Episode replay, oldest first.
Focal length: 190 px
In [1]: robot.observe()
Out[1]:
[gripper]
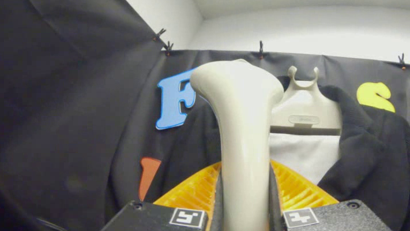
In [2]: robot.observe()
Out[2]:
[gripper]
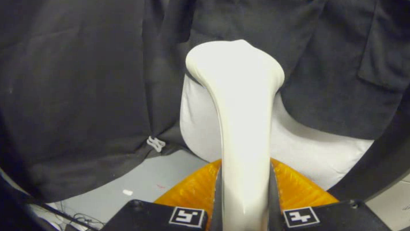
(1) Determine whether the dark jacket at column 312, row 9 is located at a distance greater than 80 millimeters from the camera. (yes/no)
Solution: yes
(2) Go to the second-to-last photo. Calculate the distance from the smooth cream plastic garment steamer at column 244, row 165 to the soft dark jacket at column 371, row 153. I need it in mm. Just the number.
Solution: 180
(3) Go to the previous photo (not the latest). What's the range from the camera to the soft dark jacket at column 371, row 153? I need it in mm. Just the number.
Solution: 156
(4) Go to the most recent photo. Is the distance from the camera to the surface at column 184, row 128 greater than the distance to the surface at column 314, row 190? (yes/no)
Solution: yes
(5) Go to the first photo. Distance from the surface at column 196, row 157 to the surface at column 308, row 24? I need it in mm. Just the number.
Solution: 1584
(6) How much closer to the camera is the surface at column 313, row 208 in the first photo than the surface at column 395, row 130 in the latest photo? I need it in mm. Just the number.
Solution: 133
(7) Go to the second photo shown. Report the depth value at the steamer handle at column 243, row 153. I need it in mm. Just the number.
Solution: 118
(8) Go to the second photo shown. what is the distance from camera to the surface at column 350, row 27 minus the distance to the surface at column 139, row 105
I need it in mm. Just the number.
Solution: -867
